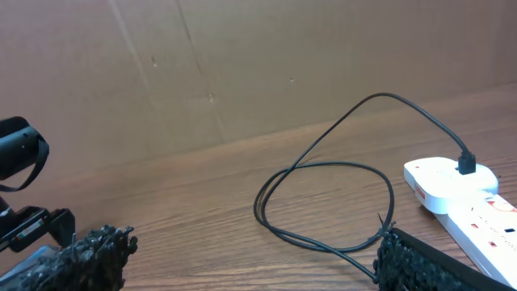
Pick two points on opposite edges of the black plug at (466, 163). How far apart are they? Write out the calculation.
Real span ≈ 2.3 cm
Edge pixels: (466, 152), (466, 174)
Span in pixels = 174 − 152 = 22 px
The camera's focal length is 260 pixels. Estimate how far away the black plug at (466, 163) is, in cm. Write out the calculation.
Depth = focal length × real span ÷ span in pixels = 260 × 2.3 ÷ 22 = 27.2 cm
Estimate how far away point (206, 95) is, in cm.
61.9
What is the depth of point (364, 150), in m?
0.465
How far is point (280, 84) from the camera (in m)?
0.594
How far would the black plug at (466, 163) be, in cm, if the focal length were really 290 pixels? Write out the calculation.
Depth = focal length × real span ÷ span in pixels = 290 × 2.3 ÷ 22 = 30.3 cm
